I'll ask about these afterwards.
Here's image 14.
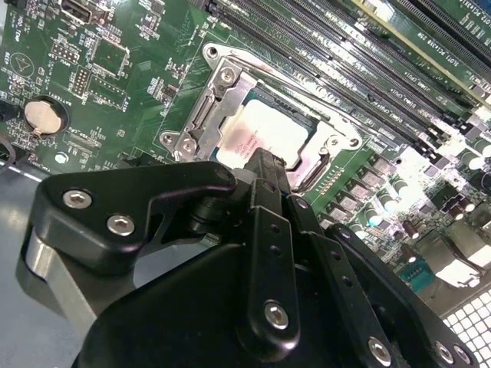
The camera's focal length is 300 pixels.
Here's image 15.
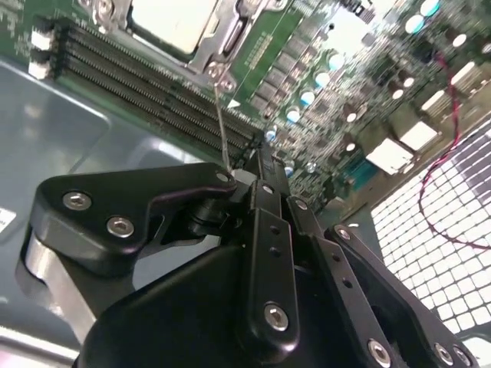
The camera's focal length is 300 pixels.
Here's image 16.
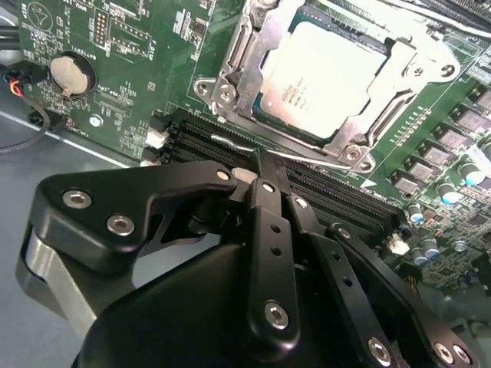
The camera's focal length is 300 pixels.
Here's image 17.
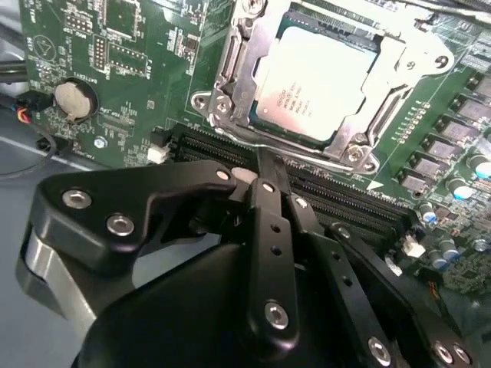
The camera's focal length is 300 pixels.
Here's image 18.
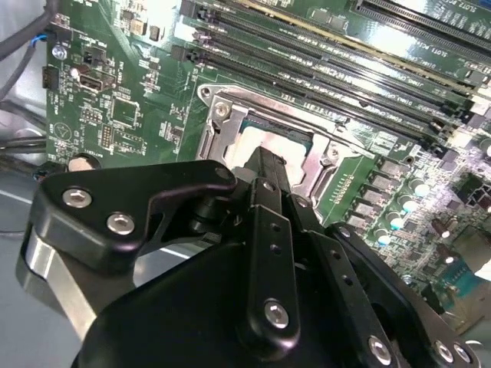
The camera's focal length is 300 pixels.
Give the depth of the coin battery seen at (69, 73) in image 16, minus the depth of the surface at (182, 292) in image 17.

8.9 centimetres

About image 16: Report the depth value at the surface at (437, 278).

20.9 centimetres

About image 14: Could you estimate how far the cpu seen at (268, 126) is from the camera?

16.8 centimetres

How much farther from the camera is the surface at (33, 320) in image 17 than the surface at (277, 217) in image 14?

2.0 centimetres

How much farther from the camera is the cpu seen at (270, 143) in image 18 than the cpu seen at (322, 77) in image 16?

4.7 centimetres

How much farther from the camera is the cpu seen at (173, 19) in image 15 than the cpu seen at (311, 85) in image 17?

3.3 centimetres

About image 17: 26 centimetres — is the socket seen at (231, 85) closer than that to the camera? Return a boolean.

true

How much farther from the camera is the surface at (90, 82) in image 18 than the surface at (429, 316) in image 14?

8.1 centimetres

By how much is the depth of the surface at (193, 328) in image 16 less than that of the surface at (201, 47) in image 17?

8.2 centimetres

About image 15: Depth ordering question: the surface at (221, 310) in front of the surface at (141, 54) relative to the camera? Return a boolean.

true

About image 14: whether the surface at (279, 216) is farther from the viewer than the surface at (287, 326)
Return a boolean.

true

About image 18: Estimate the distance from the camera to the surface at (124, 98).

18.6 centimetres

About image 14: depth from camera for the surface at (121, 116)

17.6 centimetres

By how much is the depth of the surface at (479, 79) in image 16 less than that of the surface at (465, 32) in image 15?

3.3 centimetres

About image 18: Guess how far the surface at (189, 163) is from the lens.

10.8 centimetres

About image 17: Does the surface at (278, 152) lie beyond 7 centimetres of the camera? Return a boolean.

true

